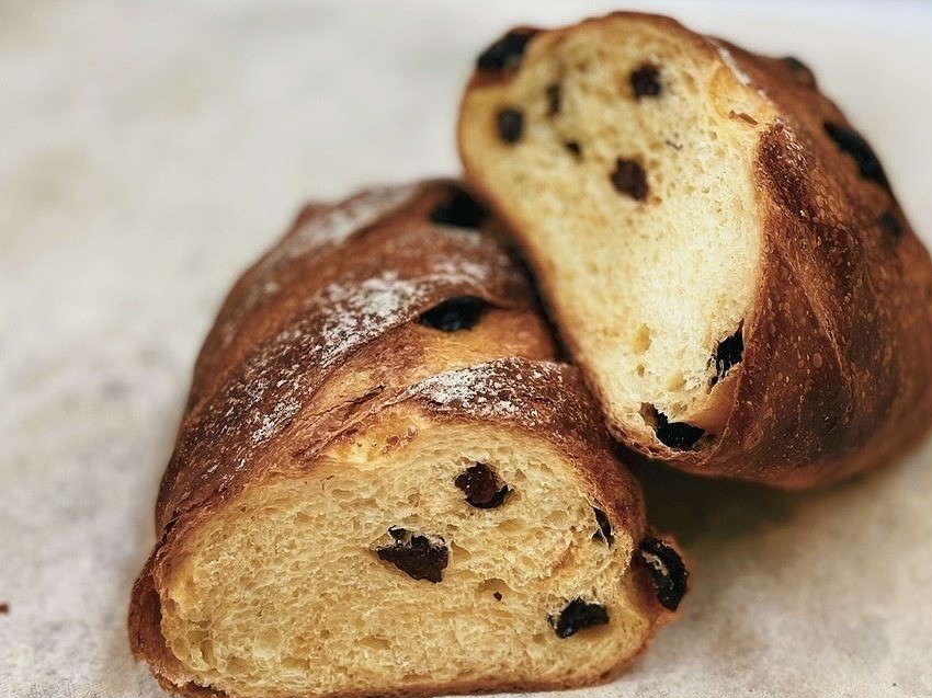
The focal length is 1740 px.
Measured from the camera, the dark raisin at pixel <665, 571> is 33.9 centimeters away.
A string stretched from point <615, 50> to the dark raisin at pixel <665, 571> would measure 11.1 centimeters.
The distance from the camera to the halved bread loaf at pixel <393, 482> is 32.6 centimeters.
Point <849, 357> is at a depth of 34.0 centimeters.
Point <228, 593> lies at a distance from the halved bread loaf at pixel <393, 482> of about 3.9 centimeters.
